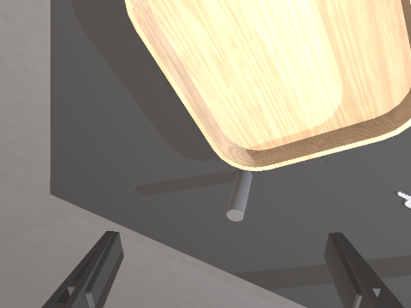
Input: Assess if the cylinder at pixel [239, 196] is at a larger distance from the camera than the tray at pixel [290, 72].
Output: Yep
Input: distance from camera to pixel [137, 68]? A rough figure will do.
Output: 37 cm
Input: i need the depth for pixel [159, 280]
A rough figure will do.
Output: 213 cm
